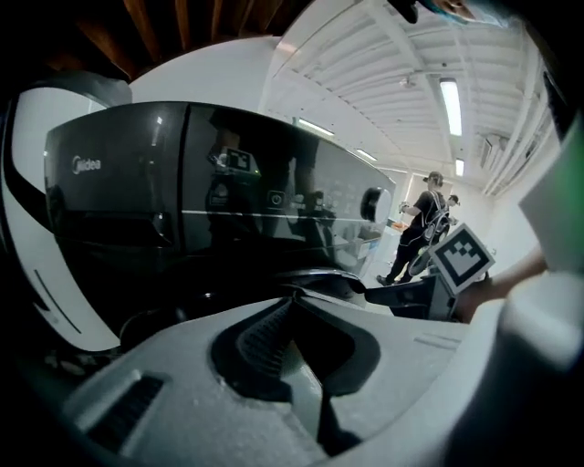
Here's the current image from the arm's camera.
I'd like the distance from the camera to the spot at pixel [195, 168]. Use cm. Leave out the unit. 9.0
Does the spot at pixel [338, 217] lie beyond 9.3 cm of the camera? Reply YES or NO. YES
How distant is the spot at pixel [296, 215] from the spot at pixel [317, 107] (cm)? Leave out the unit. 380.2
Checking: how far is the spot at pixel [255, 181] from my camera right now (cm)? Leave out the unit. 11.7
